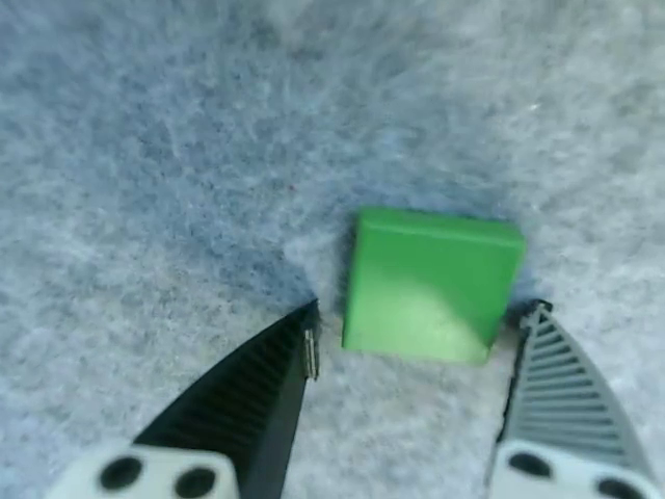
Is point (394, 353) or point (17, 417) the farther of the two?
point (17, 417)

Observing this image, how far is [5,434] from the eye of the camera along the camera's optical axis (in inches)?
5.74

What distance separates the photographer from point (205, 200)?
10.8 centimetres

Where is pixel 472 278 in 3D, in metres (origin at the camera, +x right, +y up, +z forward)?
(0.030, -0.006, 0.101)

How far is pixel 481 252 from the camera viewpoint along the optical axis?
0.098m

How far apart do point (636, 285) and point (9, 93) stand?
148 millimetres

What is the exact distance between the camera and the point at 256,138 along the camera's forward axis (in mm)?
102

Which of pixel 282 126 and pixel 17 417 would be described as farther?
pixel 17 417

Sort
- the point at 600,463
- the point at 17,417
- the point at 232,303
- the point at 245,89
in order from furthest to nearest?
the point at 17,417, the point at 232,303, the point at 245,89, the point at 600,463

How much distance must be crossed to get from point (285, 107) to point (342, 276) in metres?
0.041

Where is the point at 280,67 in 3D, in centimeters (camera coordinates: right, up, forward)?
(-1.1, 3.7, 9.6)

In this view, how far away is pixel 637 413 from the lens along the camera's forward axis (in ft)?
0.419

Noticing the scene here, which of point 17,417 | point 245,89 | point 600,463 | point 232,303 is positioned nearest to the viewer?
point 600,463

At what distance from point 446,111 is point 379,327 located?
0.050 m

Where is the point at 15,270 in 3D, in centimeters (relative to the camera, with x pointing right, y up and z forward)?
(-8.1, -0.5, 12.0)

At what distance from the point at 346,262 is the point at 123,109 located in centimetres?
6.0

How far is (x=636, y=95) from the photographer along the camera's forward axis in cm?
9.5

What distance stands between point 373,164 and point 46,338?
101 millimetres

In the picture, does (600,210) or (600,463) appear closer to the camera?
(600,463)

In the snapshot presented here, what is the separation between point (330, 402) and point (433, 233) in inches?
2.43

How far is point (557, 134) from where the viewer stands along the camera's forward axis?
0.099m

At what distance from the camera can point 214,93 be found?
0.099 m

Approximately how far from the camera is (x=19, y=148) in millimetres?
106
